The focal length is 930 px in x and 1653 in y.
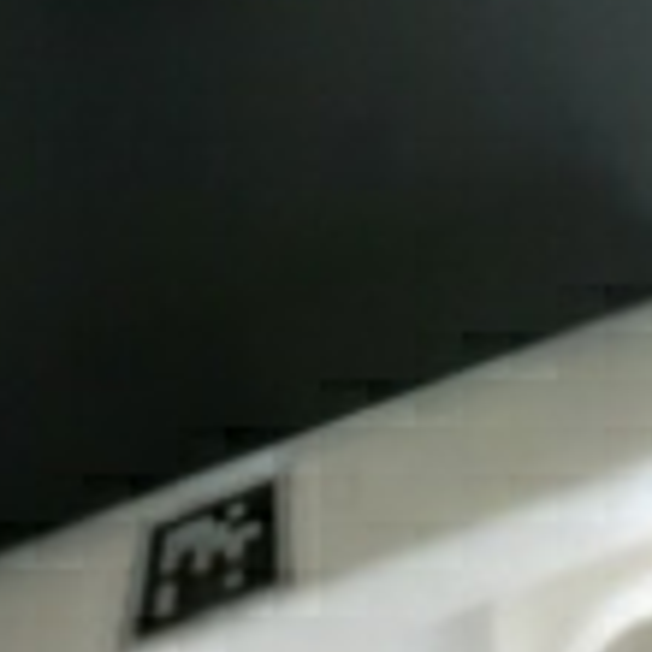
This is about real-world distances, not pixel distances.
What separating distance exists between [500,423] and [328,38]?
4.2 cm

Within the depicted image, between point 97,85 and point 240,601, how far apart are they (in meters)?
0.050

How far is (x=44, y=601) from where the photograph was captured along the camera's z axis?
5.53 inches

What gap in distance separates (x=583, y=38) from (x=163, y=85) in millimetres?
65

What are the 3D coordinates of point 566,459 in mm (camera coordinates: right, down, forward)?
(33, 10, 129)

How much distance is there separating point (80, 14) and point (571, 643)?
87mm

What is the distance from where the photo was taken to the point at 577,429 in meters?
0.133

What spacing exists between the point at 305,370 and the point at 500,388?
0.102ft

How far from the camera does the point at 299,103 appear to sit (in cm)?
14.3

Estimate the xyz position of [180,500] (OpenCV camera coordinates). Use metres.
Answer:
(-0.023, 0.016, 0.149)

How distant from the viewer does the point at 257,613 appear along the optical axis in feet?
0.406

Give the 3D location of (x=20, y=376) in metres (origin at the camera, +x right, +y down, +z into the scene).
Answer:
(-0.048, 0.004, 0.149)

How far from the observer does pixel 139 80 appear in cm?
14.2

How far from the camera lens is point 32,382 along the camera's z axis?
0.488 ft

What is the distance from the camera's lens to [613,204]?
0.148m

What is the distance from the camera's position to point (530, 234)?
14.8 cm

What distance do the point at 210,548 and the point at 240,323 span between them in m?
0.022

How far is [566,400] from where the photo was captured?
0.140m
